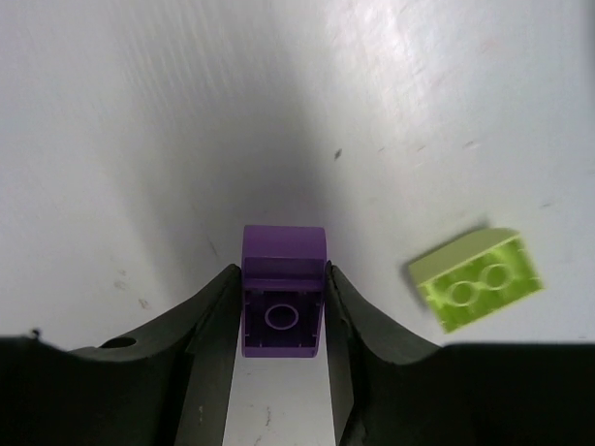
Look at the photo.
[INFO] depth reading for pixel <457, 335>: 20.3 cm
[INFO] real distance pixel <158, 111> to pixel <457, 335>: 18.8 cm
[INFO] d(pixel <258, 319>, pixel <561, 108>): 15.5 cm
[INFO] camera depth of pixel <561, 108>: 16.0 cm
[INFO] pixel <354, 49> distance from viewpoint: 15.7 cm
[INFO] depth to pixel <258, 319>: 15.0 cm
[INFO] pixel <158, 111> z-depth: 17.0 cm
